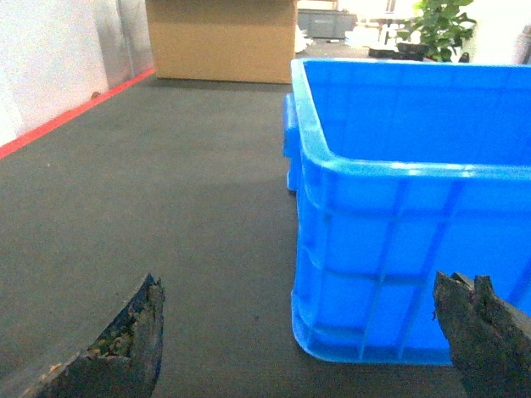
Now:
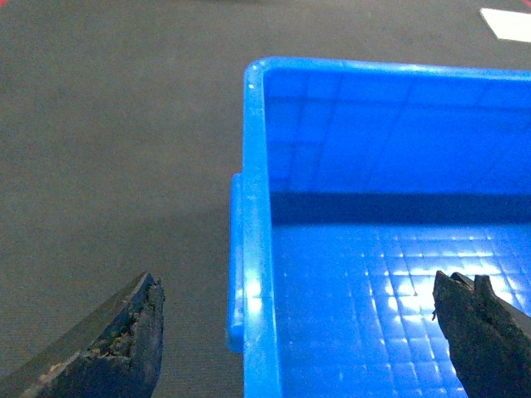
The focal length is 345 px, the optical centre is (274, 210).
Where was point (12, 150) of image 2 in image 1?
[121, 152]
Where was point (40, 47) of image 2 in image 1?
[140, 110]
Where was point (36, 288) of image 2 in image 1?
[136, 210]
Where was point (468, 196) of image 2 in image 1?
hidden
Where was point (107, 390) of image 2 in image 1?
on the gripper
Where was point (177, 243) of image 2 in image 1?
[236, 196]
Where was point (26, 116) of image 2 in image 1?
[131, 139]
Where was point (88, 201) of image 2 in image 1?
[172, 175]
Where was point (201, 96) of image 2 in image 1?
[253, 132]
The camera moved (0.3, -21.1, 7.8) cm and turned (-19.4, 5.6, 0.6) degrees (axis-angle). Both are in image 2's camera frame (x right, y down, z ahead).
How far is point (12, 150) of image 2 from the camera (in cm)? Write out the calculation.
In image 1: (121, 152)
Lens distortion: small
With the camera's turn undone = (121, 152) rotated by (19.4, -5.6, -0.6) degrees = (53, 14)
Disparity in y = 14 - 150 = -136 px
Pixels from centre = 14 - 210 = -196 px
Depth = (focal length * move down - pixels from centre * move ahead) / disparity = (345 * (-21.1) - (-196) * 7.8) / (-136) = (-7279.5 - (-1528.8)) / (-136) = -5750.7 / (-136) = 42.3 cm
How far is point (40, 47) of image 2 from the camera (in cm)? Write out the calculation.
In image 1: (140, 110)
Lens distortion: small
With the camera's turn undone = (140, 110) rotated by (19.4, -5.6, -0.6) degrees = (68, -44)
Disparity in y = -44 - 47 = -91 px
Pixels from centre = -44 - 210 = -254 px
Depth = (focal length * move down - pixels from centre * move ahead) / disparity = (345 * (-21.1) - (-254) * 7.8) / (-91) = (-7279.5 - (-1981.2)) / (-91) = -5298.3 / (-91) = 58.2 cm
